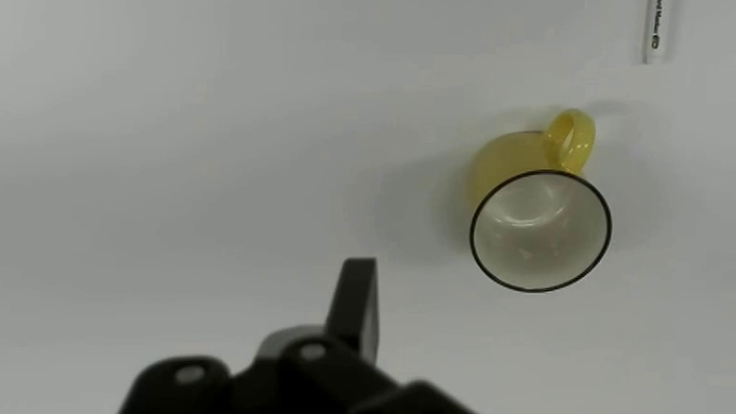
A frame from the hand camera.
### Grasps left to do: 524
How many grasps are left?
524 grasps

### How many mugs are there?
One

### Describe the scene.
A camera looks down on a plain, pale surface with a few things in view. A yellow mug with a white inside and a dark rim is on the right, and part of a white marker shows at the top right. Dark gripper parts reach in from the bottom edge.

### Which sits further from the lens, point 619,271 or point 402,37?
point 619,271

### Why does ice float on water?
Ice floats because it is less dense than liquid water.

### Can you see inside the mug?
Yes, its inside is visible

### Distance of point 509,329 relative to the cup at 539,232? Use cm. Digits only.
11.3

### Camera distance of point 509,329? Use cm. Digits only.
60.6

